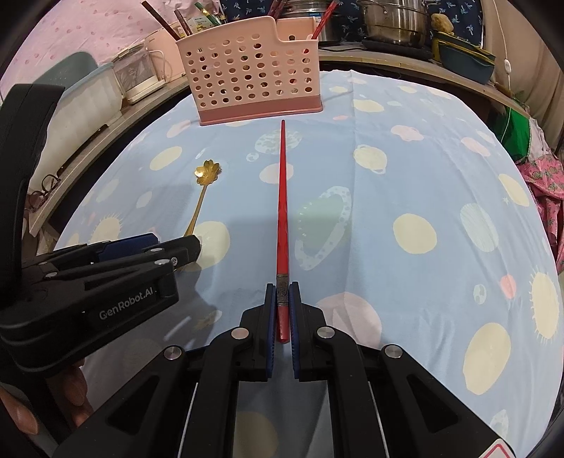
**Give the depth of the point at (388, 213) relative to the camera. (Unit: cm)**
about 14.9 centimetres

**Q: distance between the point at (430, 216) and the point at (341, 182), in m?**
about 0.079 metres

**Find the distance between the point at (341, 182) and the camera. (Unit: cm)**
about 17.4 centimetres

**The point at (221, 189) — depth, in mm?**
about 192 millimetres

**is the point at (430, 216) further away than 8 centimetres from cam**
yes

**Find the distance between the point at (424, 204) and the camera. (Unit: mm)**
about 148 millimetres

